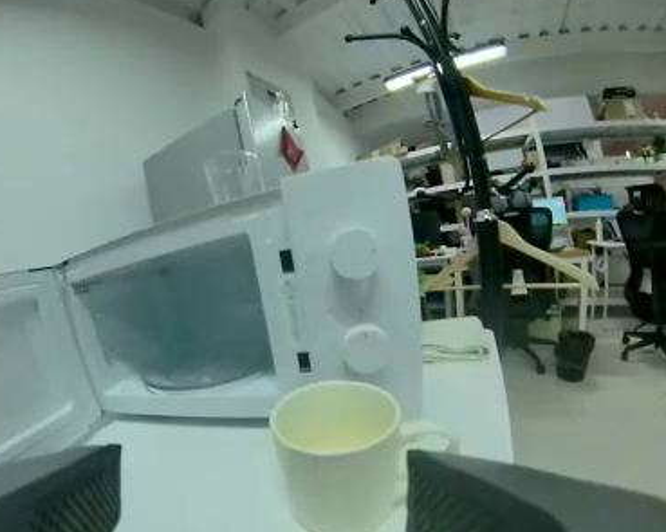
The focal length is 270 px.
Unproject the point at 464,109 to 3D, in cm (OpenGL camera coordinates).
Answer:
(29.2, 34.0, -56.6)

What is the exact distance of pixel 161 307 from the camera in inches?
18.93

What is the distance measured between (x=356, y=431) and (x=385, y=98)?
155.92 inches

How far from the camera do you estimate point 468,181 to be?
1.993ft

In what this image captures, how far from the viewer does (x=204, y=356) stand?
1.358ft

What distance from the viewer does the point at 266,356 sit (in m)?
0.391

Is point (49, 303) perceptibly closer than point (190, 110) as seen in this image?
Yes

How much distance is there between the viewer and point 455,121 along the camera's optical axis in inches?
23.08

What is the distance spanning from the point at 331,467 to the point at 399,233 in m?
0.170

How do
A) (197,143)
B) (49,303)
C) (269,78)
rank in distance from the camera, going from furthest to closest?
(269,78) > (197,143) > (49,303)

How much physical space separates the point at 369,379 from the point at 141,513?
23.9cm

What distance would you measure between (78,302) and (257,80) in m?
1.802

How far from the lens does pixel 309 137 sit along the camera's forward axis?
209.1 cm

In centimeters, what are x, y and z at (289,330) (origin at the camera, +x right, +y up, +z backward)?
(-4.1, -6.3, -25.8)

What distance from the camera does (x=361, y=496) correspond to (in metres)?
0.131

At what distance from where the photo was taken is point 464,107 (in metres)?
0.565

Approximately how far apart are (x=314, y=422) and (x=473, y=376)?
0.860 ft

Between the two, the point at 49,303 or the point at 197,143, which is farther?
the point at 197,143

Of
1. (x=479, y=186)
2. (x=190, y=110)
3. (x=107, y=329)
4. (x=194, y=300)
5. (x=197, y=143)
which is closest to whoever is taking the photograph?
(x=107, y=329)

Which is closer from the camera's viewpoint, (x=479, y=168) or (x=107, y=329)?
(x=107, y=329)

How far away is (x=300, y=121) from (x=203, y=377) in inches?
82.75

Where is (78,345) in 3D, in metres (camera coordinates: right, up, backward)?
(-0.347, -0.098, -0.260)

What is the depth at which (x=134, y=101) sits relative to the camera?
1002mm
